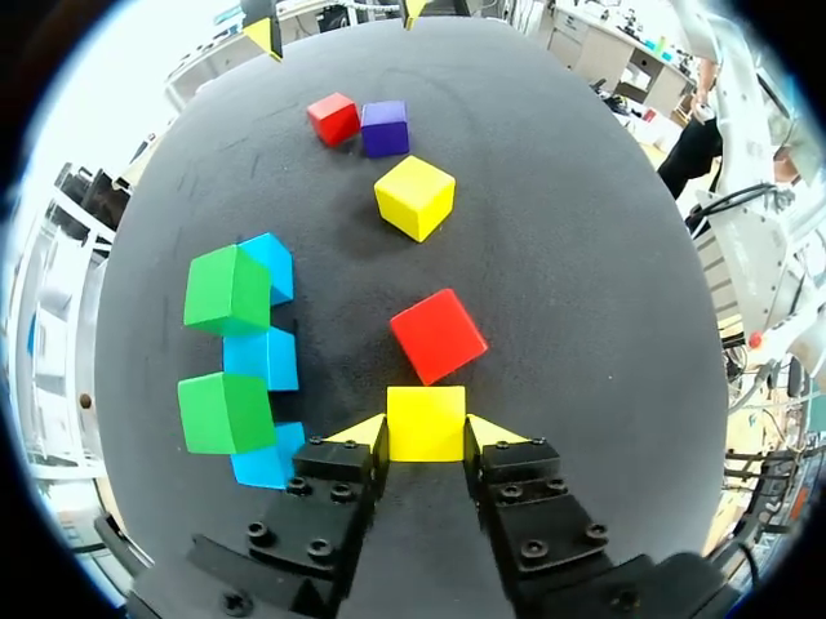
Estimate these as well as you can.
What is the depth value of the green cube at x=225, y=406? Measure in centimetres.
7.2 cm.
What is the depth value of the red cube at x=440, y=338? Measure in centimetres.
10.7 cm.
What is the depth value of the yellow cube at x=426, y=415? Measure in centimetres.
10.0 cm.
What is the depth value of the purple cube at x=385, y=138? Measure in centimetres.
15.3 cm.
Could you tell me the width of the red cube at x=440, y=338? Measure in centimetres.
2.9 cm.
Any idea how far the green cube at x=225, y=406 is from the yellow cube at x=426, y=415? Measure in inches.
3.0 in.
